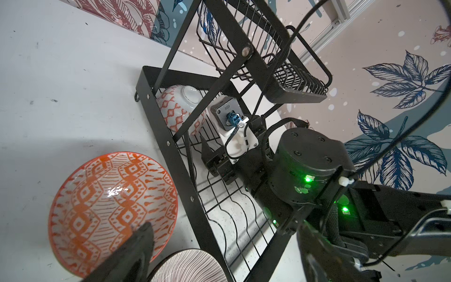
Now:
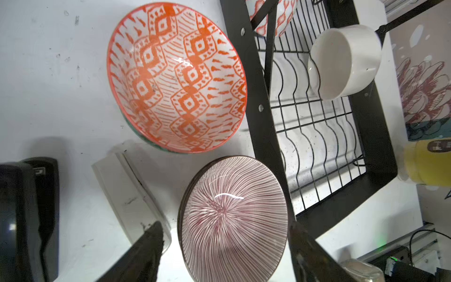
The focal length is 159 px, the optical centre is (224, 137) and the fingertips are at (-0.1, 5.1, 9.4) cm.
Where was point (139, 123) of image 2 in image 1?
[78, 264]
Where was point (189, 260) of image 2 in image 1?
out of view
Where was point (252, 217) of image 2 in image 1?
out of view
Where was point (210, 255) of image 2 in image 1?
out of view
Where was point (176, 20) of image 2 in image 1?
[111, 161]
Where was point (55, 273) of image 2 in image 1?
out of view
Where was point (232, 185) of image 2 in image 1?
[179, 279]
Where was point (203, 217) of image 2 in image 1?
out of view
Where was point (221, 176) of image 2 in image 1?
[167, 276]
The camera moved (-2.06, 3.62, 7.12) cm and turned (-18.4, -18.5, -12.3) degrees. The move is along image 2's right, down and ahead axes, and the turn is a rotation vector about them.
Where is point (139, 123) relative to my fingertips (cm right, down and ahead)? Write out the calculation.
In image 1: (78, 264)
Lens distortion: small, but non-square pixels can throw off triangulation
Depth by eye: about 11.3 cm
Right of the camera = (x - centre x) * depth / focal length = (139 - 224) * 11.3 / 159 = -6.0 cm
Down from the camera = (y - centre y) * depth / focal length = (123 - 137) * 11.3 / 159 = -1.0 cm
Offset = (right, down, depth) - fingertips = (-6.0, -1.0, 11.3) - (-0.1, 5.1, 9.4) = (-5.9, -6.1, 1.9) cm
If I closed now, would that point be between the fingertips? no
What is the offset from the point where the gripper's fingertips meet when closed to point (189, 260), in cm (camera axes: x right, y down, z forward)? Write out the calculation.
In image 1: out of view, so can't triangulate
Depth by eye: about 13.2 cm
Right of the camera: about -2.9 cm
Down from the camera: about 9.6 cm
Offset = (right, down, depth) - fingertips = (-2.9, 9.6, 13.2) - (-0.1, 5.1, 9.4) = (-2.8, 4.5, 3.8) cm
If I closed now, would that point be between the fingertips? no
